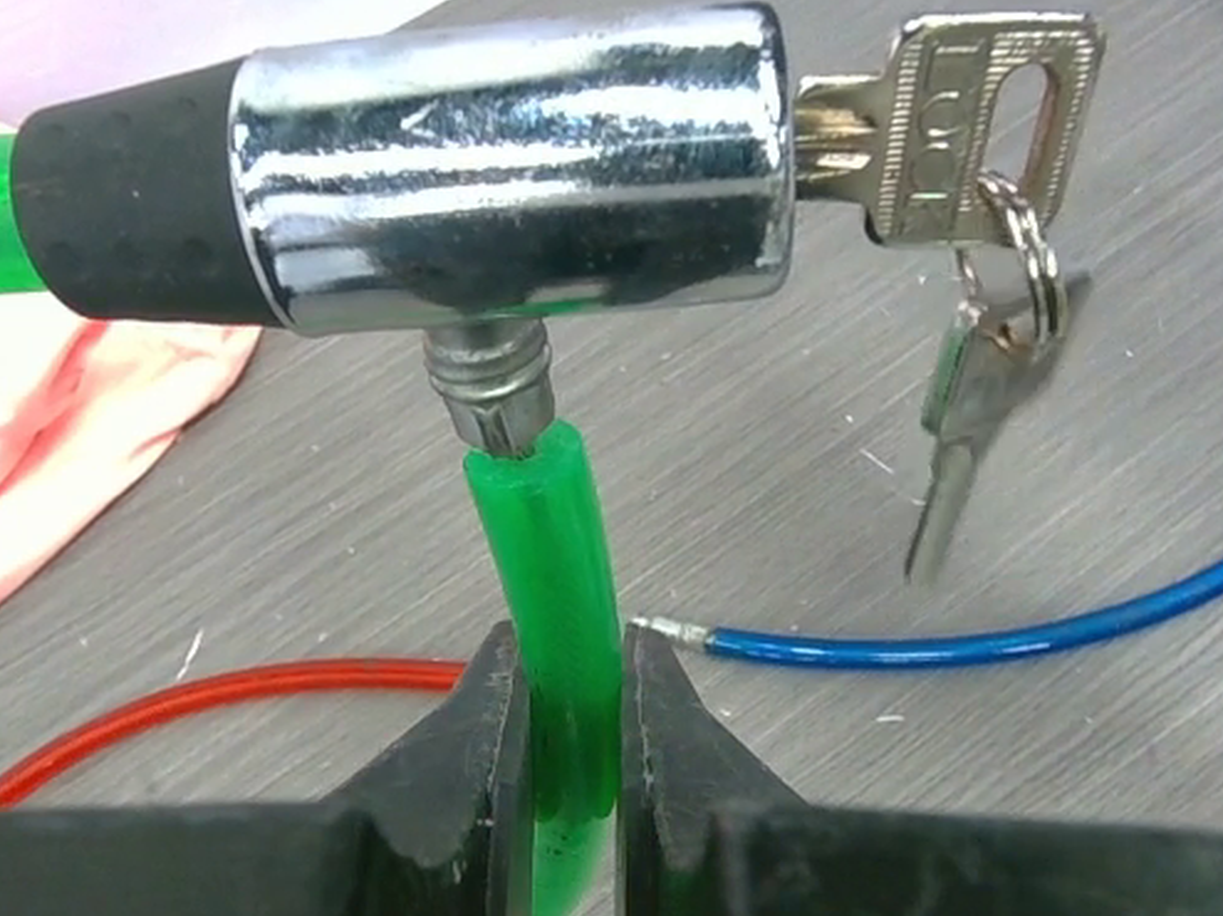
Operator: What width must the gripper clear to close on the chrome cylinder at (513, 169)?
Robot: ~0.020m
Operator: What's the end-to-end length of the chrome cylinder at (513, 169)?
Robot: ~0.040m
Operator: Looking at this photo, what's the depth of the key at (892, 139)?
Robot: ~0.074m
